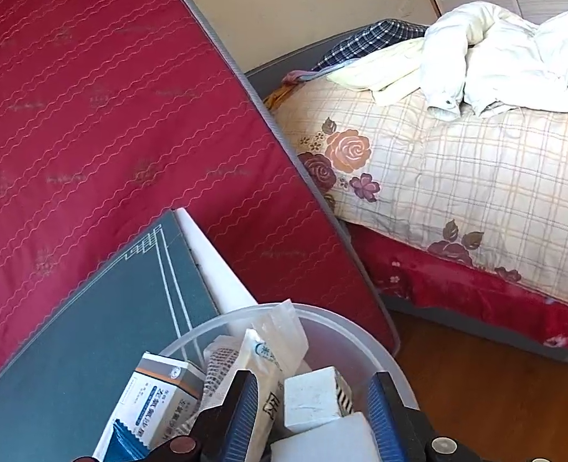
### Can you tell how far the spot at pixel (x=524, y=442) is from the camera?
542 millimetres

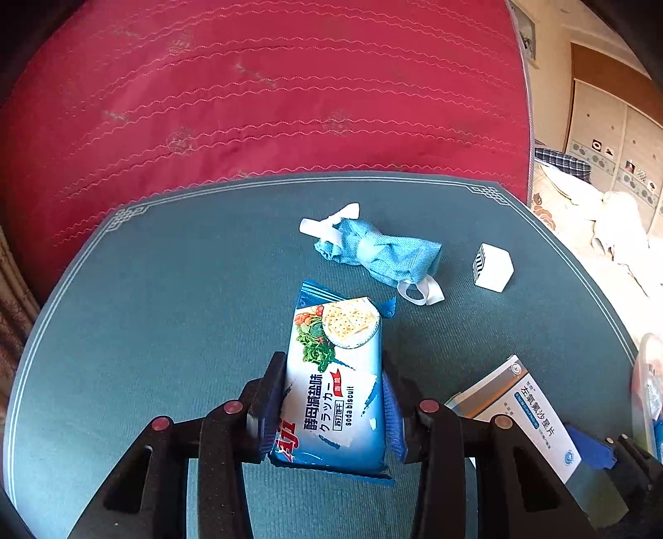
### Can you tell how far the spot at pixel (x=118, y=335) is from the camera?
165 millimetres

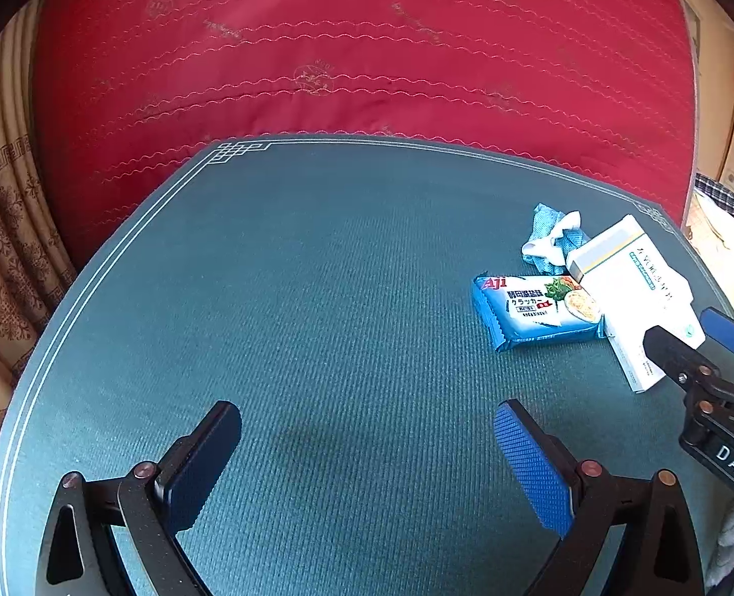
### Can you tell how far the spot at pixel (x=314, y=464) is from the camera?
118 millimetres

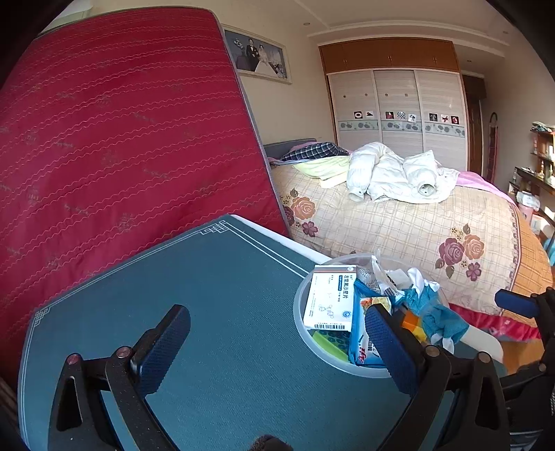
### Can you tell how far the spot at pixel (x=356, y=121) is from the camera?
2981 millimetres

